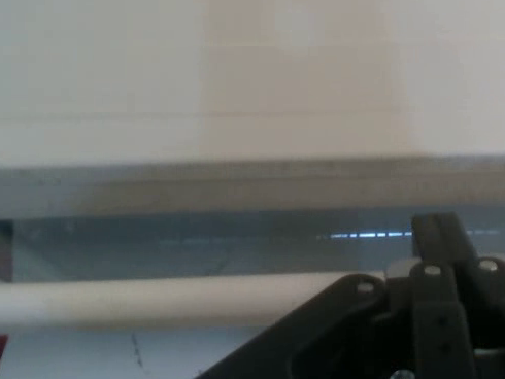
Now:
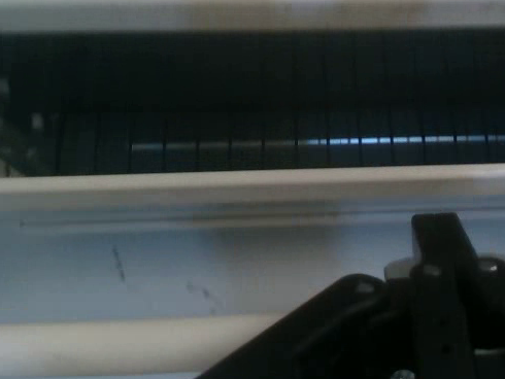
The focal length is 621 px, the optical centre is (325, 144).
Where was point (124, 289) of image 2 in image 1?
[140, 376]
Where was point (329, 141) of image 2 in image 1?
[330, 236]
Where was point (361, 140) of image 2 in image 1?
[359, 235]
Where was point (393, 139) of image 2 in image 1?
[388, 234]
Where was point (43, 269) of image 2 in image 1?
[68, 356]
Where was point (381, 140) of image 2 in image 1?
[378, 234]
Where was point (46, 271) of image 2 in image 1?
[71, 358]
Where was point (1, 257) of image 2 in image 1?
[30, 345]
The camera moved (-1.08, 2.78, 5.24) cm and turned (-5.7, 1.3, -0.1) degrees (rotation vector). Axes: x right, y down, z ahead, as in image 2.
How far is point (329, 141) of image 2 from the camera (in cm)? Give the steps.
In image 1: (330, 236)
Lens distortion: small
With the camera's turn undone = (330, 236) rotated by (5.7, -1.3, 0.1) degrees = (316, 174)
Disparity in y = 174 − 141 = 33 px
Pixels from centre = 174 − 144 = 30 px
Depth = (focal length × move down − pixels from centre × move ahead) ÷ disparity = (621 × 2.78 − 30 × 5.24) ÷ 33 = (1726.38 − 157.2) ÷ 33 = 1569.18 ÷ 33 = 47.6 cm
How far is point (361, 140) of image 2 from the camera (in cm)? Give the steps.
In image 1: (359, 235)
Lens distortion: small
With the camera's turn undone = (359, 235) rotated by (5.7, -1.3, 0.1) degrees = (345, 173)
Disparity in y = 173 − 140 = 33 px
Pixels from centre = 173 − 144 = 29 px
Depth = (focal length × move down − pixels from centre × move ahead) ÷ disparity = (621 × 2.78 − 29 × 5.24) ÷ 33 = (1726.38 − 151.96) ÷ 33 = 1574.42 ÷ 33 = 47.7 cm
